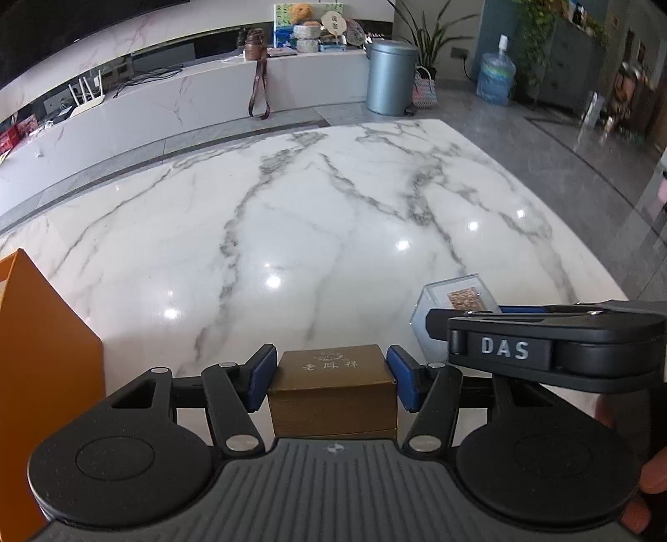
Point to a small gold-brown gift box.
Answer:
(332, 388)

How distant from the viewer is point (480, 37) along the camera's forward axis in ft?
5.201

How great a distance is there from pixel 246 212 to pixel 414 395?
0.261 metres

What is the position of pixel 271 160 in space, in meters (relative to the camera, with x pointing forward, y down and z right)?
(0.369, -0.148, -0.080)

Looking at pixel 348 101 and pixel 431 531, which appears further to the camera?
pixel 348 101

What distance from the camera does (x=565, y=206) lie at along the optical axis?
104.7cm

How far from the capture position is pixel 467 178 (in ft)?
1.201

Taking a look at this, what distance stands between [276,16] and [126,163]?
1071 mm

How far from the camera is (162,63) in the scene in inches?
46.07

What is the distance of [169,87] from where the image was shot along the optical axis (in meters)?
1.088

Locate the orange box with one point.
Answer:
(46, 375)

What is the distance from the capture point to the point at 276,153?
1.248 ft

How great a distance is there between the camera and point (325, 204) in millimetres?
315

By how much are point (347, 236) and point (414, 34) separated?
73.37 inches

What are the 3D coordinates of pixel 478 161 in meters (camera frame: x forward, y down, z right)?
(0.401, -0.172, 0.211)

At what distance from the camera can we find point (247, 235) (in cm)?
28.3

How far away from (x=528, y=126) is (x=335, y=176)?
2.048 m

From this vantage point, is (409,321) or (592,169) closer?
(409,321)

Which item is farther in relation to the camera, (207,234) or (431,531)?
(207,234)
